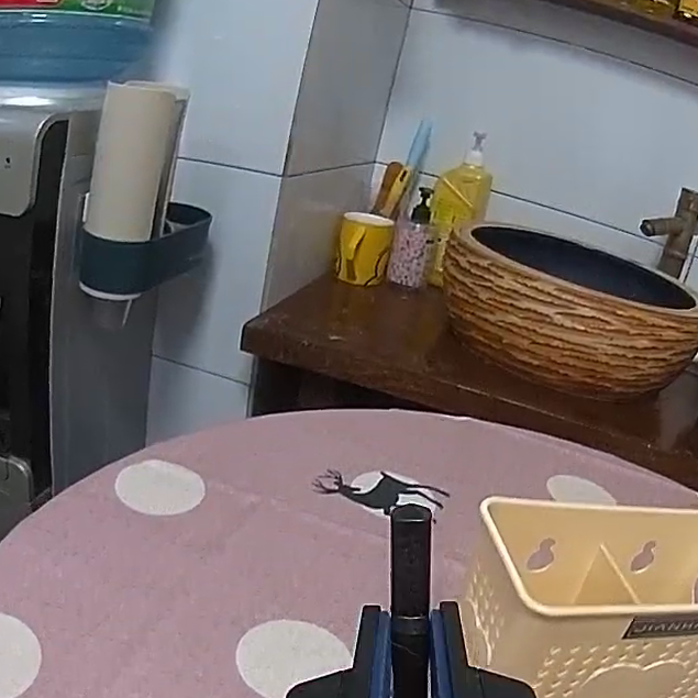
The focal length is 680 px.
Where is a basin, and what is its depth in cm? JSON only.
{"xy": [575, 310], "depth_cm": 75.2}
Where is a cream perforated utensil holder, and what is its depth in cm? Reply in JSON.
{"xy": [630, 629], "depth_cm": 25.2}
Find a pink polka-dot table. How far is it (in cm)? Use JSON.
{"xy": [146, 596], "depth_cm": 39.4}
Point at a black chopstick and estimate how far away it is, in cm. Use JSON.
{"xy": [410, 563], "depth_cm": 11.8}
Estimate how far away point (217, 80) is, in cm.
74.9
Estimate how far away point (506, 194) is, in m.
1.11
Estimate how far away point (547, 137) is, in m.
1.05
